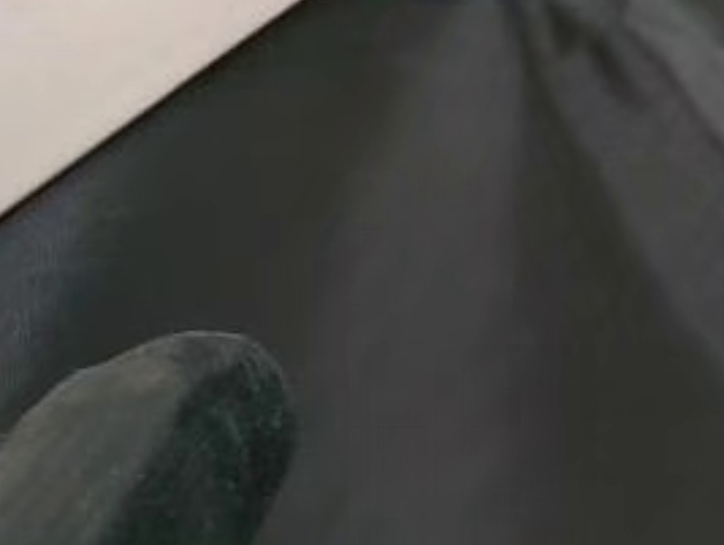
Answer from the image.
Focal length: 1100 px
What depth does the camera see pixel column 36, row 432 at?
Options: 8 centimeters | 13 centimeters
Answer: 8 centimeters
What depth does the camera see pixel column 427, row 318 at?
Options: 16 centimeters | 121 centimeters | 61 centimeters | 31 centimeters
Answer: 16 centimeters
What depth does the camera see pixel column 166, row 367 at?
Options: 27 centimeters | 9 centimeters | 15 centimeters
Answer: 9 centimeters
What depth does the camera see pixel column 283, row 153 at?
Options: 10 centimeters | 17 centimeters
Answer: 17 centimeters
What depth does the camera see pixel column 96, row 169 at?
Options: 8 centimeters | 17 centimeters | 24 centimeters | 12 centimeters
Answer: 17 centimeters
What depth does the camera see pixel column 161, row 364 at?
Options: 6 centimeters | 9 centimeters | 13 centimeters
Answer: 9 centimeters
